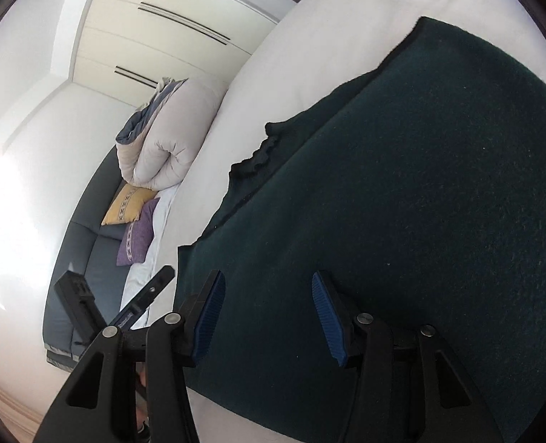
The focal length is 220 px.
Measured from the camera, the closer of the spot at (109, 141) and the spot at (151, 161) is the spot at (151, 161).
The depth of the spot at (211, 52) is 157 cm.
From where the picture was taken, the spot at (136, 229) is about 104 cm away.
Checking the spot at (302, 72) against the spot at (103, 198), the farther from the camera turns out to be the spot at (103, 198).
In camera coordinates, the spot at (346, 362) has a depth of 7 cm.
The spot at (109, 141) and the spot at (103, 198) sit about 91 cm from each other.
